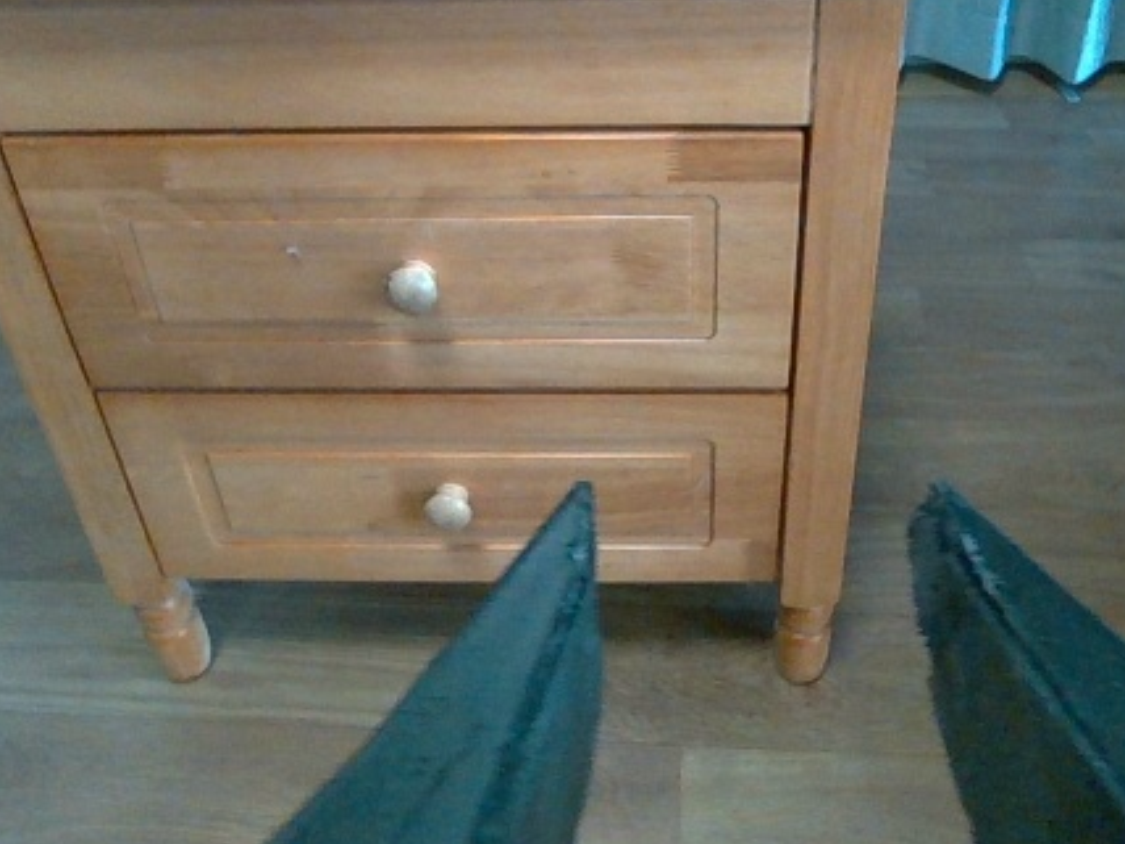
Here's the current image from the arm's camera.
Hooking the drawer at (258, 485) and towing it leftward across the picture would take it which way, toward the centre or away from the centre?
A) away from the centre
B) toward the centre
A
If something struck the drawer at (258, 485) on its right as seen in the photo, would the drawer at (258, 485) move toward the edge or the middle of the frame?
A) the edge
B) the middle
A
